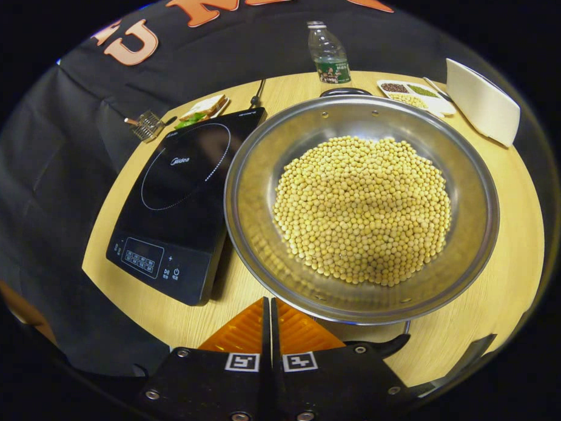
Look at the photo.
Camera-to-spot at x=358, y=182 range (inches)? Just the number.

8

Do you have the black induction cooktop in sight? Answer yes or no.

Yes.

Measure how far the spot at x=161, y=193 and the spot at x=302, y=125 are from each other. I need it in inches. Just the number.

9

